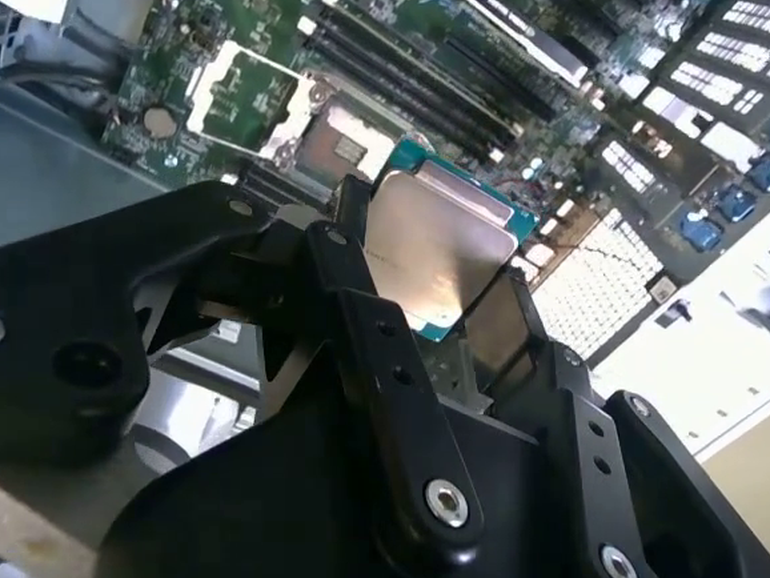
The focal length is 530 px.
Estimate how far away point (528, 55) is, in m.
0.268
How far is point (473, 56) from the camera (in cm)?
33.2
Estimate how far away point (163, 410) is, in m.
0.425
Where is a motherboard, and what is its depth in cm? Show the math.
Pixel: (288, 61)
Edge pixels: (124, 79), (621, 79)
Size in pixels = 621 - 124 = 497 px
Actual size ≈ 32.3 cm
Depth = focal length · actual size / size in pixels = 530 · 32.3 / 497 = 34.4 cm
